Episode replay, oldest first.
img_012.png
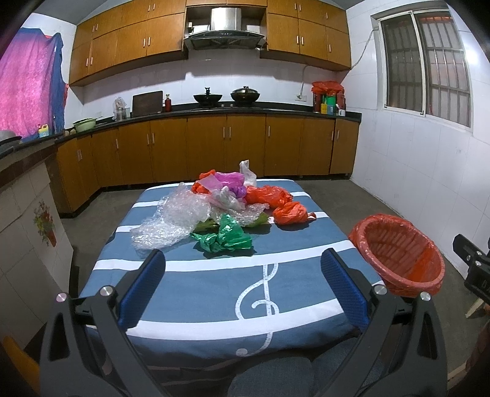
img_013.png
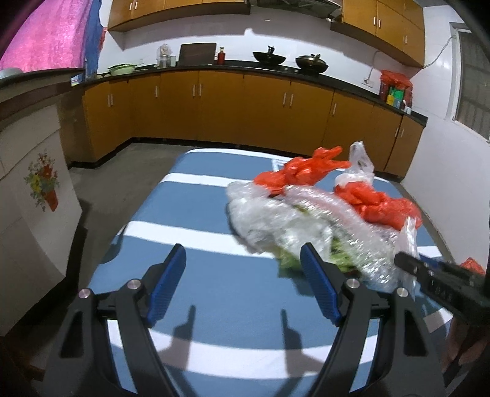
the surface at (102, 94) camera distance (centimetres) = 105.3
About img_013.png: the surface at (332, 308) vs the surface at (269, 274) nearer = surface at (332, 308)
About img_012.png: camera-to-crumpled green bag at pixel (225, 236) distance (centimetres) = 34.0
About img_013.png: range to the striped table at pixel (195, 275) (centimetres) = 17.8
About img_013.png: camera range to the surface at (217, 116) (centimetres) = 150.3
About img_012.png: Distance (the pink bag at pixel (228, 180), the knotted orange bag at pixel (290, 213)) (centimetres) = 15.4
